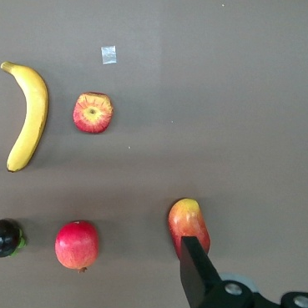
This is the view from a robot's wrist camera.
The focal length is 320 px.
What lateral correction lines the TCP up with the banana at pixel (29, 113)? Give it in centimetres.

Left by 12.2 cm

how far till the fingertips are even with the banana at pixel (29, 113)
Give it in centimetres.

38.7 cm

